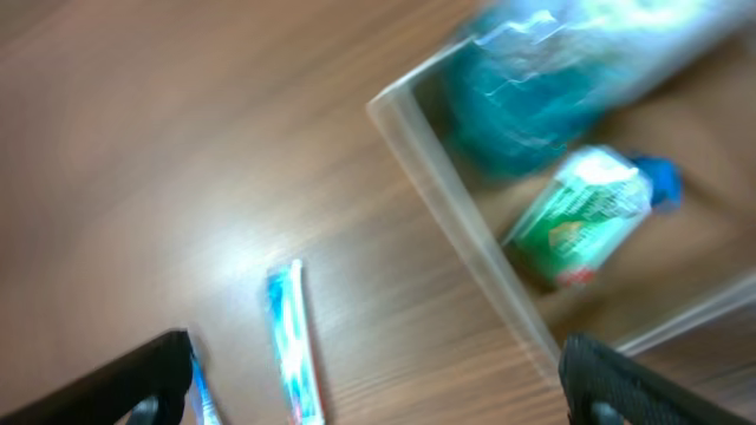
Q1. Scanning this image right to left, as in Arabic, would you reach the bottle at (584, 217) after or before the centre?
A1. Before.

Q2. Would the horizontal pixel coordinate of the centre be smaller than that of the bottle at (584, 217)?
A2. Yes.

